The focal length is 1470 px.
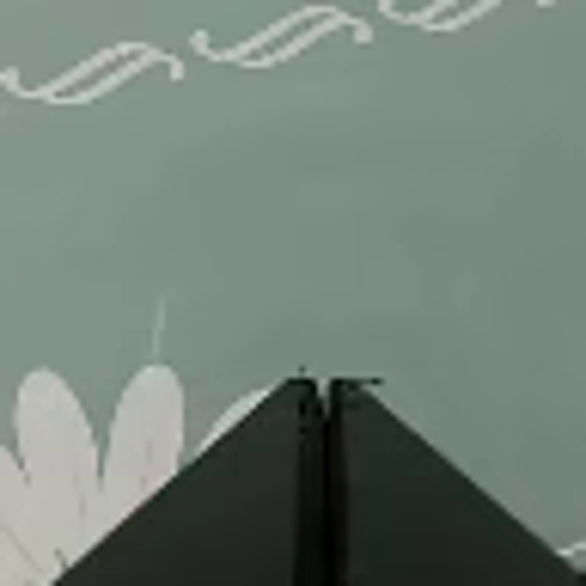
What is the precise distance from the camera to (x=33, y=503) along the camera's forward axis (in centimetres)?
28.7

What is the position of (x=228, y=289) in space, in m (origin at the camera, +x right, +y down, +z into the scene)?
(-0.012, -0.001, 0.279)

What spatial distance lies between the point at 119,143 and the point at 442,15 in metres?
0.064

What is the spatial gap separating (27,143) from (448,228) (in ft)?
0.264

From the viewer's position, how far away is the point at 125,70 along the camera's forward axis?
0.267 meters

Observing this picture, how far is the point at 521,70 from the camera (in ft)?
0.893

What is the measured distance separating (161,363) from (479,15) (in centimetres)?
8.9

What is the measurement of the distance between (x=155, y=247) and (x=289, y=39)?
0.152ft

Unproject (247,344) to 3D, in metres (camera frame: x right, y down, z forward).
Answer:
(-0.009, 0.010, 0.282)

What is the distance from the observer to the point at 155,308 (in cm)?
27.9

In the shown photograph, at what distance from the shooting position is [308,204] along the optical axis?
27.6cm

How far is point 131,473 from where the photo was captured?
0.287 meters

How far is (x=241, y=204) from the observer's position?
0.902 ft

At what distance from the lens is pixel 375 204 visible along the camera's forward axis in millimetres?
277

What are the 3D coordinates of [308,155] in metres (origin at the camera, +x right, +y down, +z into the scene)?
(0.003, -0.026, 0.273)

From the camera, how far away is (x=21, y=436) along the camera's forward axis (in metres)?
0.283

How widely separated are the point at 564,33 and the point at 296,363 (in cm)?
8.1

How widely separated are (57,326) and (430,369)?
0.236 feet
